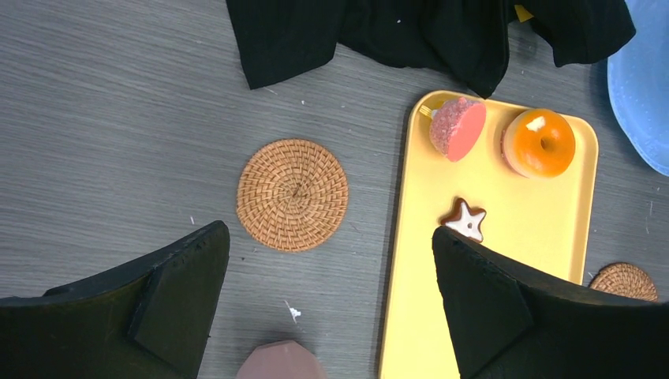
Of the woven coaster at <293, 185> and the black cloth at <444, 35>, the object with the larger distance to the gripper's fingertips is the black cloth.
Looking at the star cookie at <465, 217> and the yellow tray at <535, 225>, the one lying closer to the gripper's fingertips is the star cookie.
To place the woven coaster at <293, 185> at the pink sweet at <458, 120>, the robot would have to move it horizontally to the right in the image.
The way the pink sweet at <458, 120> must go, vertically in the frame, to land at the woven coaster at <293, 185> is down.
